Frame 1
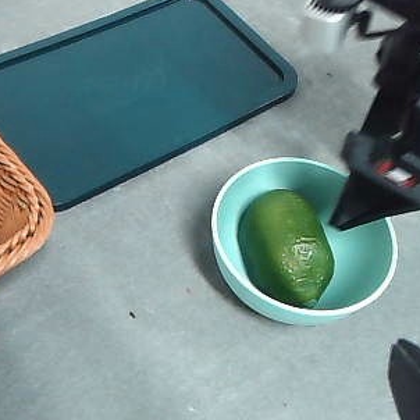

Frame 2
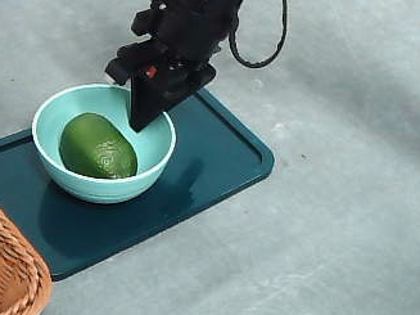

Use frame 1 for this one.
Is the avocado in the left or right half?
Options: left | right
right
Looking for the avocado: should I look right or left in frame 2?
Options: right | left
left
